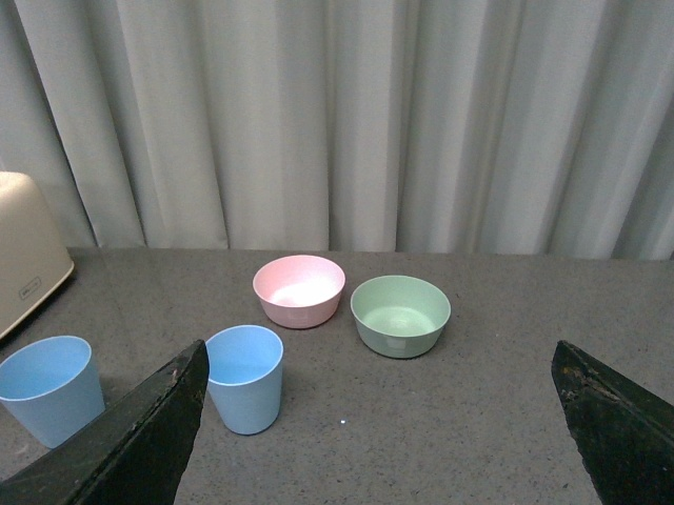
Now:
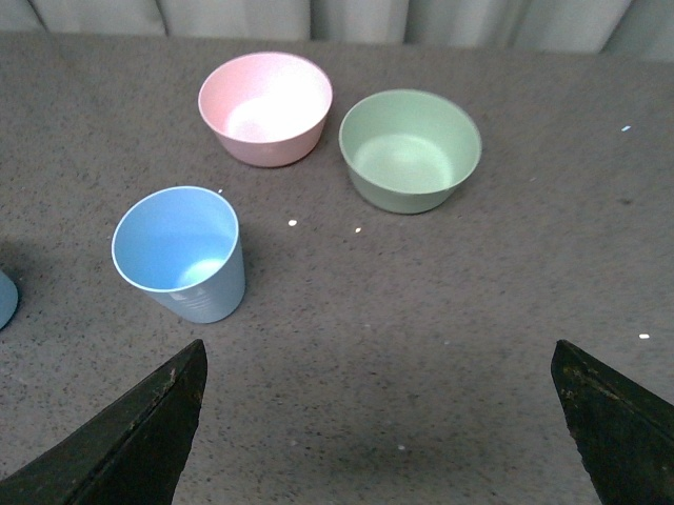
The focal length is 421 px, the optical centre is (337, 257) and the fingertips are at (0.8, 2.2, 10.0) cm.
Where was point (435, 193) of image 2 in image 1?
[420, 336]
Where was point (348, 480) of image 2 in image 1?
out of view
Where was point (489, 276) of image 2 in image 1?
[469, 401]
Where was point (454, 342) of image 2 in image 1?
[445, 450]
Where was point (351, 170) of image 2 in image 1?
[358, 324]
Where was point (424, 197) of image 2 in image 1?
[414, 341]
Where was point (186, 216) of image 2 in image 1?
[244, 348]
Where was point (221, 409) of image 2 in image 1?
[256, 502]
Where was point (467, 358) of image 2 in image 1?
[457, 462]
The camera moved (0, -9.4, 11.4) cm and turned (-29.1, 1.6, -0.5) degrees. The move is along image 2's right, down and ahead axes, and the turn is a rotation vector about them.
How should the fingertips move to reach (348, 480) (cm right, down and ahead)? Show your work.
Same point in image 1: out of view, so can't triangulate
Depth by eye ~ 26.5 cm
Right of the camera ~ 0.7 cm
Down from the camera ~ 14.2 cm
Offset = (right, down, depth) - fingertips = (0.7, 14.2, 26.5) - (0.8, 2.2, 10.0) = (-0.1, 12.0, 16.5) cm
Between the fingers? no
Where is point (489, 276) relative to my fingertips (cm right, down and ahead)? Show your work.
Same point in image 1: (469, 401)
Lens distortion: small
With the camera's turn undone = (469, 401) rotated by (29.1, -1.6, 0.5) degrees = (451, 182)
Parallax in y = 182 - 276 = -94 px
Pixels from centre = 182 - 257 = -75 px
Depth = (focal length * move down - pixels from centre * move ahead) / parallax = (421 * (-9.4) - (-75) * 11.4) / (-94) = (-3957.4 - (-855)) / (-94) = -3102.4 / (-94) = 33.0 cm
Right of the camera = (x - centre x) * depth / focal length = (489 - 337) * 33.0 / 421 = 11.9 cm
Down from the camera = (y - centre y) * depth / focal length = (276 - 257) * 33.0 / 421 = 1.5 cm
Offset = (right, down, depth) - fingertips = (11.9, 1.5, 33.0) - (0.8, 2.2, 10.0) = (11.1, -0.7, 23.0) cm
Between the fingers? no
